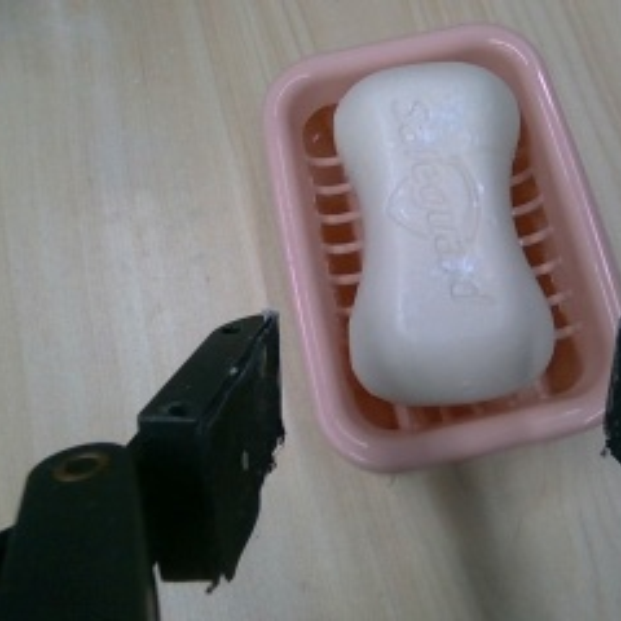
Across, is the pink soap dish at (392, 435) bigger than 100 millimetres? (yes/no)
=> no
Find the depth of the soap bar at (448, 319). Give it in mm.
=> 131 millimetres
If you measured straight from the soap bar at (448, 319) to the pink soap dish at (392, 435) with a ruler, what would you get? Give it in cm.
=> 3.4 centimetres
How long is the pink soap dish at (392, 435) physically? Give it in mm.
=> 120 millimetres
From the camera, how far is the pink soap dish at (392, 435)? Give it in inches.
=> 5.6 inches
